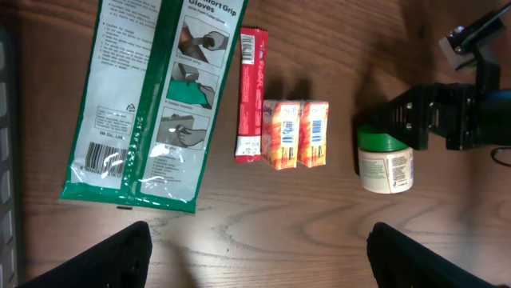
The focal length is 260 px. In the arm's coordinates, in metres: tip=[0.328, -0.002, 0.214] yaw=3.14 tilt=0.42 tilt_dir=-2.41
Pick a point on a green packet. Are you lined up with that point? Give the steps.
Green packet: pixel (164, 42)
Spot straight below the gripper: (198, 142)
Gap right in the image ≈ -0.031 m
Gap up in the image ≈ 0.105 m
Image right, in the arm's axes = (cos(yaw), sin(yaw)) = (cos(3.14), sin(3.14)) = (-1.000, 0.002)
Image up, in the arm's axes = (-sin(yaw), cos(yaw)) = (-0.002, -1.000)
Move = gap right × image right + gap up × image up = -0.031 × (-1.000, 0.002) + 0.105 × (-0.002, -1.000) = (0.031, -0.105) m
Goal = tip + move = (0.328, -0.002) + (0.031, -0.105) = (0.359, -0.107) m
Length of the move = √(0.031² + (-0.105)²) = 0.109 m
Lined up (within 0.02 m)? 0.109 ≥ 0.02, so no
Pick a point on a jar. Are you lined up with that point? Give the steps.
Jar: pixel (386, 156)
Spot straight below the gripper: (198, 142)
Gap right in the image ≈ 0.223 m
Gap up in the image ≈ -0.020 m
Image right, in the arm's axes = (cos(yaw), sin(yaw)) = (cos(3.14), sin(3.14)) = (-1.000, 0.002)
Image up, in the arm's axes = (-sin(yaw), cos(yaw)) = (-0.002, -1.000)
Move = gap right × image right + gap up × image up = 0.223 × (-1.000, 0.002) + (-0.020) × (-0.002, -1.000) = (-0.223, 0.020) m
Goal = tip + move = (0.328, -0.002) + (-0.223, 0.020) = (0.105, 0.018) m
Length of the move = √((-0.223)² + 0.020²) = 0.224 m
Lined up (within 0.02 m)? 0.224 ≥ 0.02, so no
